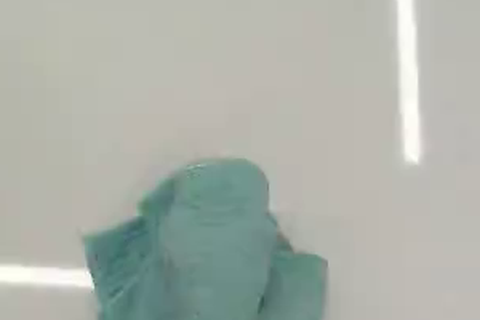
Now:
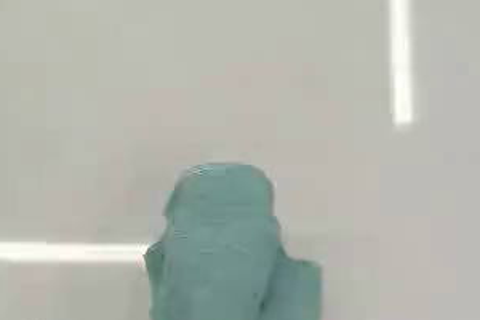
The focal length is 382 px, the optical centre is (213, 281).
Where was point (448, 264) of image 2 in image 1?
out of view
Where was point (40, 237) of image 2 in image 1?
[43, 274]
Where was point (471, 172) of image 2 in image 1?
out of view
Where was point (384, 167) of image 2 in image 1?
[448, 207]
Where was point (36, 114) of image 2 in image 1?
[48, 134]
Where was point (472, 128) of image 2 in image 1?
out of view
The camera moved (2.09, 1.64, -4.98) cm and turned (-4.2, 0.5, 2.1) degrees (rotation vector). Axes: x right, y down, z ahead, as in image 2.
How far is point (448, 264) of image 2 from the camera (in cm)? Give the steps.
Same point in image 1: out of view, so can't triangulate
Depth ≈ 31.1 cm
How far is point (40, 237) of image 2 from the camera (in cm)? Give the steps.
Same point in image 1: (43, 274)
Lens distortion: small
Corrected for the turn = (43, 274) rotated by (4.2, -0.5, -2.1) degrees = (38, 252)
Disparity in y = 252 - 237 = 15 px
Pixels from centre = 252 - 281 = -29 px
Depth = (focal length · move down - pixels from centre · move ahead) / disparity = (382 · 1.64 - (-29) · (-4.98)) / 15 = (626.48 - 144.42) / 15 = 482.06 / 15 = 32.1 cm
